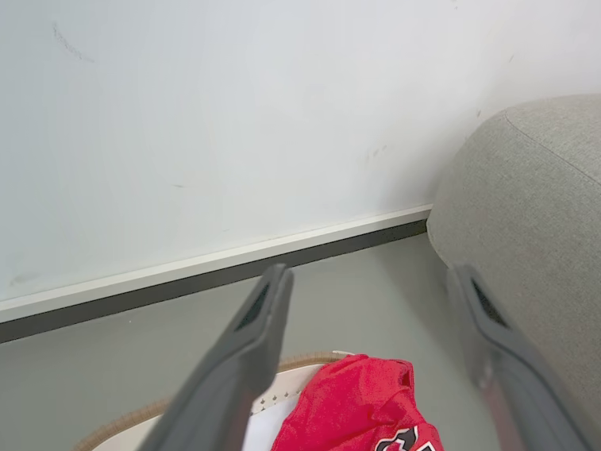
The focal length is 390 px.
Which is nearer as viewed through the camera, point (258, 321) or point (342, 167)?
point (258, 321)

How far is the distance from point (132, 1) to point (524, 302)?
0.523 m

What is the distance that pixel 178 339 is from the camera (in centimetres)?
58.0

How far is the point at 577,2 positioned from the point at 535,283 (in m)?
0.477

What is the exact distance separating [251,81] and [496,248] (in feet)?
1.193

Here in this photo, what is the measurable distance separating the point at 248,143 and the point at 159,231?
0.172 metres

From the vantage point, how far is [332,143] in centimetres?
57.0

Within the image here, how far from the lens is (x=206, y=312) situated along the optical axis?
61.8cm

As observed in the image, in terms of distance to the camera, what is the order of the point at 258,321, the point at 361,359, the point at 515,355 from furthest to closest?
the point at 361,359
the point at 258,321
the point at 515,355

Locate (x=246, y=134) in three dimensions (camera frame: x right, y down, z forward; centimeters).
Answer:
(-6.6, -11.5, 51.5)

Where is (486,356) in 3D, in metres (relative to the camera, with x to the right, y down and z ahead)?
(0.037, 0.027, 0.072)

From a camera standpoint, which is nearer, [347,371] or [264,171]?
[347,371]

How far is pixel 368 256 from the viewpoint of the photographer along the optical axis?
2.378ft

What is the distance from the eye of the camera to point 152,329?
59.1 centimetres

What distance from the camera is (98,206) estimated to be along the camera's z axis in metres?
0.505

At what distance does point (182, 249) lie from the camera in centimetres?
59.2

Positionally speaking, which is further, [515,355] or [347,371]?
[347,371]

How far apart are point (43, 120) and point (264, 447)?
0.398 metres

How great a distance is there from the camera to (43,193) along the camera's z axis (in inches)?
18.60

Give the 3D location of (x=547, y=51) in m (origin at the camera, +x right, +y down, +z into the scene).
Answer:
(0.411, -0.295, 0.602)

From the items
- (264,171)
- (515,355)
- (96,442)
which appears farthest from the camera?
(264,171)

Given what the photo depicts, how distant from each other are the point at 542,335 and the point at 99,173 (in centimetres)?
55.0

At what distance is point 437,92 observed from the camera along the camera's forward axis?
1.901ft
